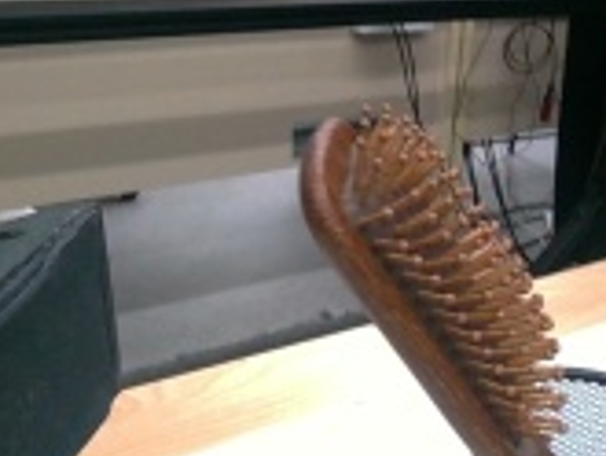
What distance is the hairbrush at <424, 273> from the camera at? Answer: 23.0 cm
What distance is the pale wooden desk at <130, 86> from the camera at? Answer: 141.2 cm
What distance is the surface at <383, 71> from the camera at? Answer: 159.1 cm
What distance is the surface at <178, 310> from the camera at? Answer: 172.1 cm
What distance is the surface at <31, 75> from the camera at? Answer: 133.9 cm
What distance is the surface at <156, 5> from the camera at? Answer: 106.7 cm
